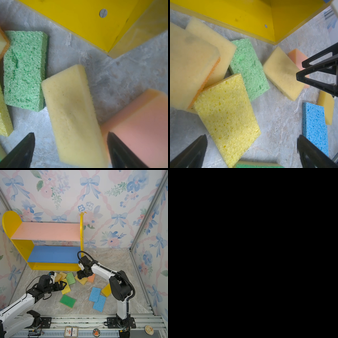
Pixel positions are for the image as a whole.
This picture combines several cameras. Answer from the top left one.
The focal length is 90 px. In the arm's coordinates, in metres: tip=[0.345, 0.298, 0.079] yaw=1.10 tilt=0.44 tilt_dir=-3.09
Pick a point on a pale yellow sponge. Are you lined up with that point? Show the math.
Pale yellow sponge: at (71, 110)
Spot straight below the gripper: (74, 124)
Gap right in the image ~ -0.004 m
Gap up in the image ~ 0.017 m
Image right, in the arm's axes = (cos(yaw), sin(yaw)) = (cos(1.10), sin(1.10)) = (0.454, 0.891)
Image up, in the arm's axes = (-sin(yaw), cos(yaw)) = (-0.891, 0.454)
Move = gap right * image right + gap up * image up = -0.004 * (0.454, 0.891) + 0.017 * (-0.891, 0.454) = (-0.017, 0.004) m
Goal = tip + move = (0.345, 0.298) + (-0.017, 0.004) = (0.328, 0.302) m
Distance to move = sqrt((-0.017)**2 + 0.004**2) = 0.017 m
Lined up (within 0.02 m)? 0.017 < 0.02, so yes
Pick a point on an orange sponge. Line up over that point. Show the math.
Orange sponge: at (154, 123)
Spot straight below the gripper: (74, 124)
Gap right in the image ~ 0.090 m
Gap up in the image ~ 0.008 m
Image right, in the arm's axes = (cos(yaw), sin(yaw)) = (cos(1.10), sin(1.10)) = (0.454, 0.891)
Image up, in the arm's axes = (-sin(yaw), cos(yaw)) = (-0.891, 0.454)
Move = gap right * image right + gap up * image up = 0.090 * (0.454, 0.891) + 0.008 * (-0.891, 0.454) = (0.034, 0.084) m
Goal = tip + move = (0.345, 0.298) + (0.034, 0.084) = (0.379, 0.382) m
Distance to move = sqrt(0.034**2 + 0.084**2) = 0.091 m
Lined up before the move (within 0.02 m)? 0.091 >= 0.02, so no
